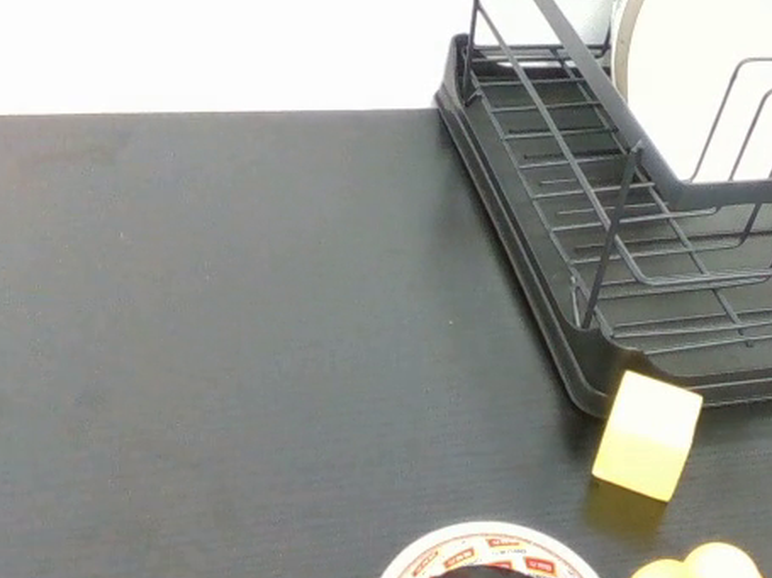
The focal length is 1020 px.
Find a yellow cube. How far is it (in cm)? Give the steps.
Location: (648, 431)
Edges: (630, 488), (666, 384)
Span in the image = √((666 - 630)² + (488 - 384)²) = 110 px
Real span ≈ 4.9 cm
Distance from the camera = focal length · real span / span in the image = 1020 · 4.9 / 110 = 45.4 cm
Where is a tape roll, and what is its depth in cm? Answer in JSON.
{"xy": [499, 544], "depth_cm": 41.1}
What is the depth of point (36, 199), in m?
0.559
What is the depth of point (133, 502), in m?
0.419
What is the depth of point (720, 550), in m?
0.388
